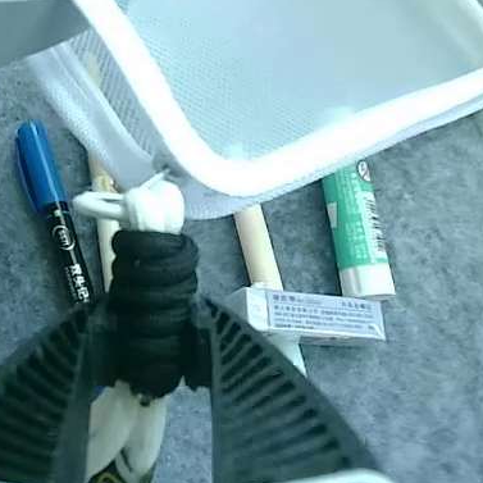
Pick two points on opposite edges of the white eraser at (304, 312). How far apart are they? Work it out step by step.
Physical span ≈ 1.7 cm
Edge pixels: (301, 341), (307, 294)
Span in the image = √((307 - 301)² + (341 - 294)²) = 47 px
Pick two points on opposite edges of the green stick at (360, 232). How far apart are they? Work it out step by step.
Physical span ≈ 1.9 cm
Edge pixels: (332, 239), (381, 228)
Span in the image = √((381 - 332)² + (239 - 228)²) = 50 px
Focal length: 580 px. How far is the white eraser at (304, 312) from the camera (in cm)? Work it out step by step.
Depth = focal length × physical span / span in the image = 580 × 1.7 / 47 = 21.0 cm
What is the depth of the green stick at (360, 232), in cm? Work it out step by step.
Depth = focal length × physical span / span in the image = 580 × 1.9 / 50 = 22.0 cm
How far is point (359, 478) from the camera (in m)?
0.077
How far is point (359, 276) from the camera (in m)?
0.224
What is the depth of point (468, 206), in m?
0.252
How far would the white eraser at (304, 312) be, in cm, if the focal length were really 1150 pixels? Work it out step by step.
Depth = focal length × physical span / span in the image = 1150 × 1.7 / 47 = 41.6 cm
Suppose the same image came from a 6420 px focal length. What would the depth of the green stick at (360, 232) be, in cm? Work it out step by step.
Depth = focal length × physical span / span in the image = 6420 × 1.9 / 50 = 244.0 cm
